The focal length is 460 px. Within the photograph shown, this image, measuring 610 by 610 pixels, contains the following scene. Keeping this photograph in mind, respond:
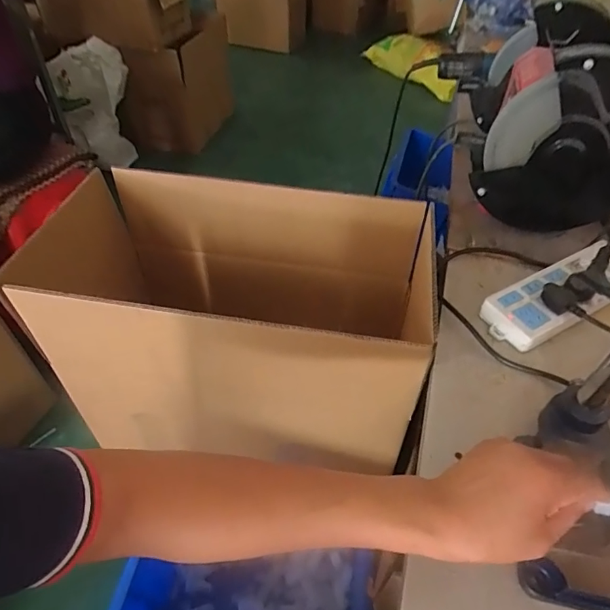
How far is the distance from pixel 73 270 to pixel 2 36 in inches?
17.66

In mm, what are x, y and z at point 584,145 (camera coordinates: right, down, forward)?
(354, -201, 598)

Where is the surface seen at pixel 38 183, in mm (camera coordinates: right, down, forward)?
(-624, -284, 1124)

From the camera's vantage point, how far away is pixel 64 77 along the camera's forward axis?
6.314 ft

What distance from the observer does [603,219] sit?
688 millimetres

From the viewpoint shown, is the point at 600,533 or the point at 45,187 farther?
the point at 45,187

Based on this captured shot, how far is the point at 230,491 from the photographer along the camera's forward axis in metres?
0.32

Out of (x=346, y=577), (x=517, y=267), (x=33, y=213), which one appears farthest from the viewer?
(x=33, y=213)

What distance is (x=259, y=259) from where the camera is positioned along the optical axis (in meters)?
0.87

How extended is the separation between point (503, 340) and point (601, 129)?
0.28m

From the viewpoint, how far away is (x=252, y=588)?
3.083ft

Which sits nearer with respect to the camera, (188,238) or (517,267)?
(517,267)

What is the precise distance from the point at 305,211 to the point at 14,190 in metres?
0.73

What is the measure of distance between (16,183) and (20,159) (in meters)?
0.05

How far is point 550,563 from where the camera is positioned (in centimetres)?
35.5

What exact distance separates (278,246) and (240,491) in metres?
0.57

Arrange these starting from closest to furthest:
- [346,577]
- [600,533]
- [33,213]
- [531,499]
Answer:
1. [531,499]
2. [600,533]
3. [346,577]
4. [33,213]

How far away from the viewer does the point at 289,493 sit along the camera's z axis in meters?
0.33

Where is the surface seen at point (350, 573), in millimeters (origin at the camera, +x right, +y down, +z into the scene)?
(95, 555, 919)

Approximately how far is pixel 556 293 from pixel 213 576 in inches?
34.38

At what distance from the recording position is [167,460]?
33.9 centimetres

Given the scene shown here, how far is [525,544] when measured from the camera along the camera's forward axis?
0.30 metres

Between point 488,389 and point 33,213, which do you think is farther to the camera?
point 33,213
